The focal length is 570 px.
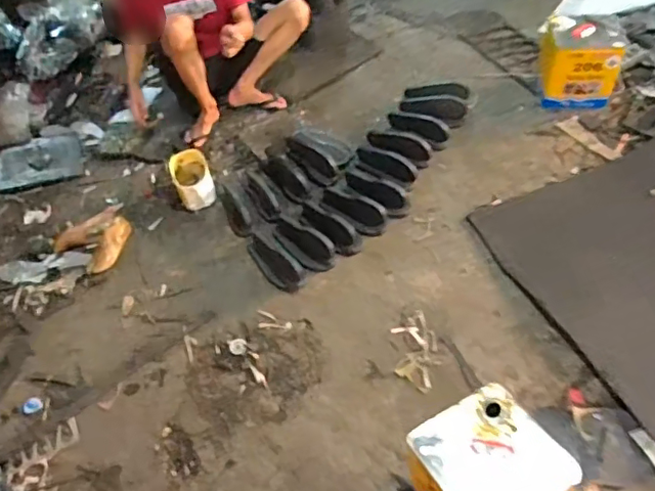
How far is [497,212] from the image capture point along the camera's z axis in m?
1.875

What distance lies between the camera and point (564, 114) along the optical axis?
212.9 centimetres

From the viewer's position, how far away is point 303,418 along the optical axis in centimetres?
147.1

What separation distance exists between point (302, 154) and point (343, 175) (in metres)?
0.196

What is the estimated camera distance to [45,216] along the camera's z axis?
2013 mm

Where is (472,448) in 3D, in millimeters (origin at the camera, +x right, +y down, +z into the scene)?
(284, 400, 1133)

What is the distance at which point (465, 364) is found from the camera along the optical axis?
1530 millimetres

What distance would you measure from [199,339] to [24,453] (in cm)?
53.1

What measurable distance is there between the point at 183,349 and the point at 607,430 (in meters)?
1.110

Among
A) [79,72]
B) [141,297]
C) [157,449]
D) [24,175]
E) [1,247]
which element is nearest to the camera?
[157,449]

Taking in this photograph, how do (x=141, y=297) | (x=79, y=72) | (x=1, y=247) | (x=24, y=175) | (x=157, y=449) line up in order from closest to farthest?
(x=157, y=449), (x=141, y=297), (x=1, y=247), (x=24, y=175), (x=79, y=72)

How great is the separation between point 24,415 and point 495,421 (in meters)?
1.209

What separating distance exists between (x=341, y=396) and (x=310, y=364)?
123mm

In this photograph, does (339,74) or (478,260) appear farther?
(339,74)

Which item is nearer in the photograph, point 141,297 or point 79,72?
point 141,297

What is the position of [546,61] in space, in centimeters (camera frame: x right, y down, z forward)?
(81.2, -68.4, 215.2)

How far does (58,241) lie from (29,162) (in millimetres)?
477

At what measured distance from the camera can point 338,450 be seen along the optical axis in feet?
4.608

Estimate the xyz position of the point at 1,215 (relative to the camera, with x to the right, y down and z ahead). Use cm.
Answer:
(-118.6, -11.0, 203.2)

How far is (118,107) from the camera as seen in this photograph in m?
2.496

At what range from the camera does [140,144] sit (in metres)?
2.191

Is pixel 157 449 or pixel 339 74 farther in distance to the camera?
pixel 339 74

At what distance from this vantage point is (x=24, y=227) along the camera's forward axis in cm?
197.9
